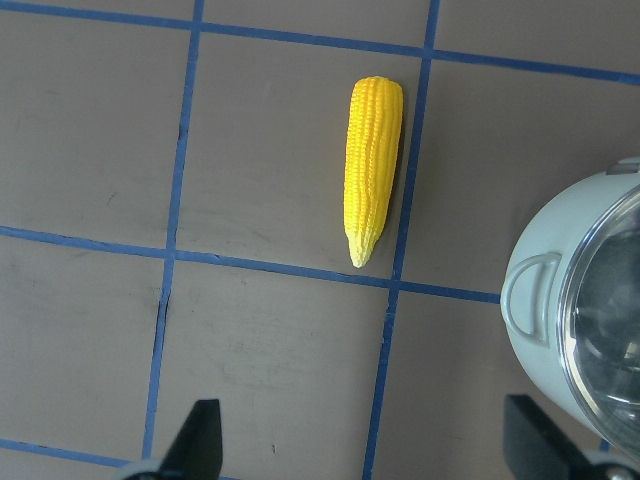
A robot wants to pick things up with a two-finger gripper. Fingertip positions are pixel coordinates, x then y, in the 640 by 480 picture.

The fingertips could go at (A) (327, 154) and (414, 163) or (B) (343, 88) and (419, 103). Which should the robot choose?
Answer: A

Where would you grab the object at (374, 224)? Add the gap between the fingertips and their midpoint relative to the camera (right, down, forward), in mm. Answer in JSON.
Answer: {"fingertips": [[334, 172], [402, 179]], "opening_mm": 68, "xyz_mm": [44, -63, 461]}

